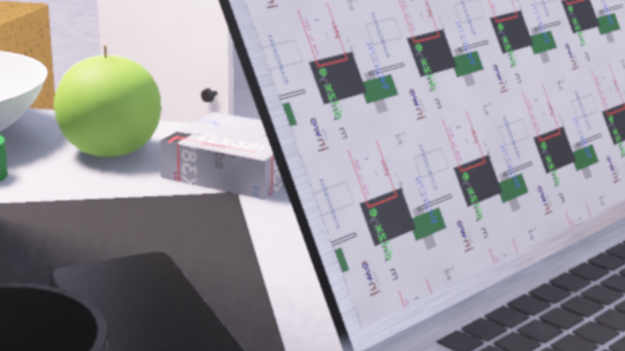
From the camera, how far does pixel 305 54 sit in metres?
0.51

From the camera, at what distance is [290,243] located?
62.1 centimetres

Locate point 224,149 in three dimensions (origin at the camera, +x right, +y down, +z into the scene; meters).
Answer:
(-0.060, -0.018, 0.690)

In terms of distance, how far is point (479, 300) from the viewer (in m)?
0.54

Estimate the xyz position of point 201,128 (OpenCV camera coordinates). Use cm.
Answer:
(-8.0, -3.4, 72.9)

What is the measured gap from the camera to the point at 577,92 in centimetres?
64.2

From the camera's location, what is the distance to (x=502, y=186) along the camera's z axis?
0.58 m

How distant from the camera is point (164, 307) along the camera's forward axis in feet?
1.72

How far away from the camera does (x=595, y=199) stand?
2.059 feet

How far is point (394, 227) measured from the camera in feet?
1.69

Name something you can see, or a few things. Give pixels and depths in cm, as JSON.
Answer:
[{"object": "box", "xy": [222, 157], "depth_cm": 68.7}, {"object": "laptop", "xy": [535, 213], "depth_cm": 58.8}]
